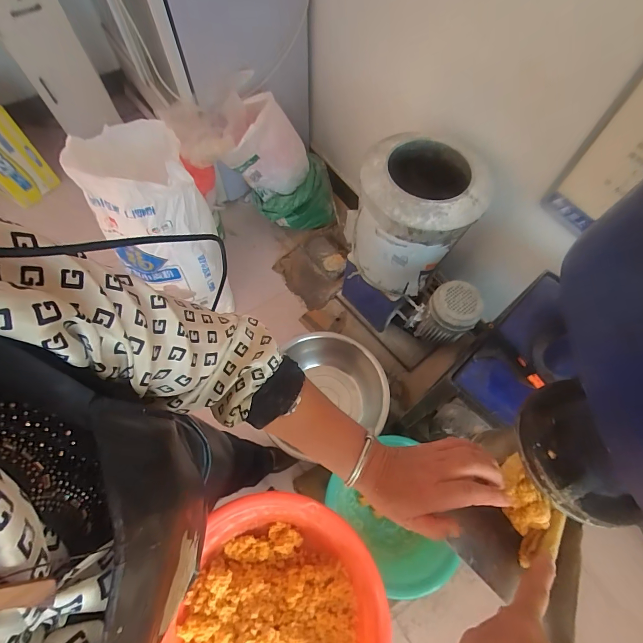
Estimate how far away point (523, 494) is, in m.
0.355
